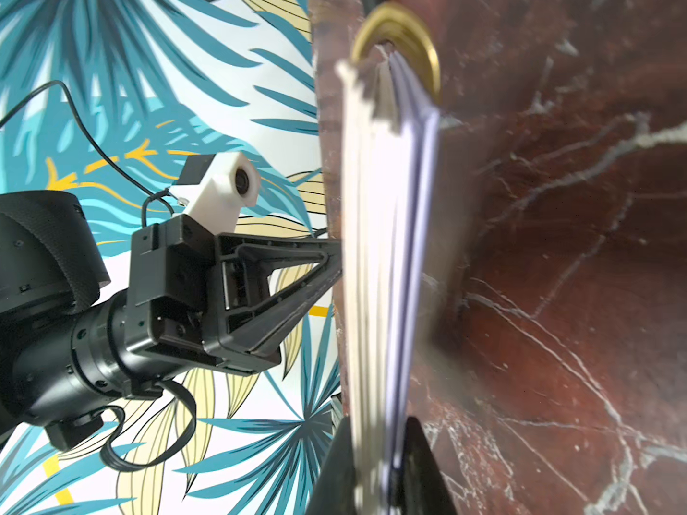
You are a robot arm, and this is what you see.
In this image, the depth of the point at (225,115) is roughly 488 millimetres.
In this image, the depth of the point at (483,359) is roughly 188 millimetres.
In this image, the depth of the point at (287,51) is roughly 507 millimetres.
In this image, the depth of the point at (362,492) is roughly 71 millimetres.
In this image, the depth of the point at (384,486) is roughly 69 millimetres.
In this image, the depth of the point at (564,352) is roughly 137 millimetres.
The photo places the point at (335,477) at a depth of 72 millimetres.
